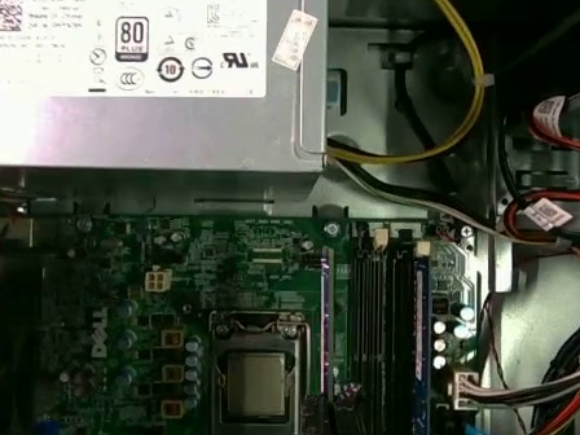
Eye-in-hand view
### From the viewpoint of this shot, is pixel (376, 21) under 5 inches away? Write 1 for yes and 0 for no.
0

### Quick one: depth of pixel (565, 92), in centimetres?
around 21.6 centimetres

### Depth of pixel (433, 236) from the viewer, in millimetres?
around 276 millimetres

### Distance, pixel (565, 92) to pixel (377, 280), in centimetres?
around 12.5 centimetres

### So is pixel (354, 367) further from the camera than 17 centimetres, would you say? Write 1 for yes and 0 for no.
1

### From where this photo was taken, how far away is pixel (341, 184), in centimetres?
around 28.6 centimetres

